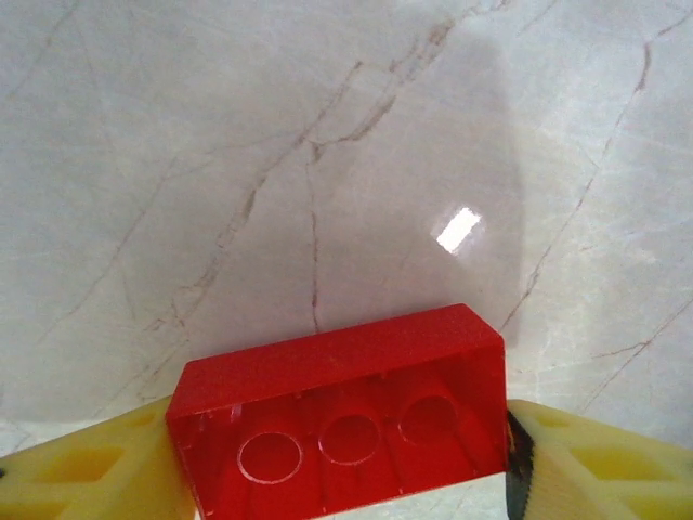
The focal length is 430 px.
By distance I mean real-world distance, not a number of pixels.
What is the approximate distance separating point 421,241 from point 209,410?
2.22 inches

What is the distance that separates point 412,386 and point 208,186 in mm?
57

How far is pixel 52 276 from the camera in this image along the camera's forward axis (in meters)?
0.09

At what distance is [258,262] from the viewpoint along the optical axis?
3.66 inches

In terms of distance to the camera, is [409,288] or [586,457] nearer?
[586,457]

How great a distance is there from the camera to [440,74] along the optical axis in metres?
0.09

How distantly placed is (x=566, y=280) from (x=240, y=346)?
81mm

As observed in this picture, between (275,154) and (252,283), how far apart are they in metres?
0.03

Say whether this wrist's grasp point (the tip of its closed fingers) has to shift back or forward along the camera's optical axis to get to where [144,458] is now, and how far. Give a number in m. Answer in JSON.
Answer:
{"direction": "back", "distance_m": 0.023}

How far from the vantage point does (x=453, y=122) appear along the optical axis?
0.09m

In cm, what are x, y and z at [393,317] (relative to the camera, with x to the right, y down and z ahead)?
(1.2, 1.3, 10.1)

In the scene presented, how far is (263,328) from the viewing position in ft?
0.32

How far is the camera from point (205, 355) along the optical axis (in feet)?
0.32

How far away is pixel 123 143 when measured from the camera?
3.26 inches

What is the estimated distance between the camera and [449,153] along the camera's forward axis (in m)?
0.09

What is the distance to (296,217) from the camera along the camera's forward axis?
0.09 meters

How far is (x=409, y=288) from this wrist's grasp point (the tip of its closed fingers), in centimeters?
3.3

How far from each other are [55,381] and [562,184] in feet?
0.41

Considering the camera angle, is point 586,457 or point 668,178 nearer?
point 586,457

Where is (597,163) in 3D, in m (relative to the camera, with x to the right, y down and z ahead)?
(0.059, -0.023, 0.097)

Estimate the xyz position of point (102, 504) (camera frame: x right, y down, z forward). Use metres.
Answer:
(-0.033, 0.034, 0.059)

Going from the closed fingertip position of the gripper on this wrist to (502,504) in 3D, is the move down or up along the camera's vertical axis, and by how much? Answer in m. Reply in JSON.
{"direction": "down", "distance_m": 0.035}

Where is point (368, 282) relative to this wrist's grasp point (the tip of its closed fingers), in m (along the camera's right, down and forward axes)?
(0.005, -0.030, 0.005)

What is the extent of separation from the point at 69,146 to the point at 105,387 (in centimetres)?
5.3
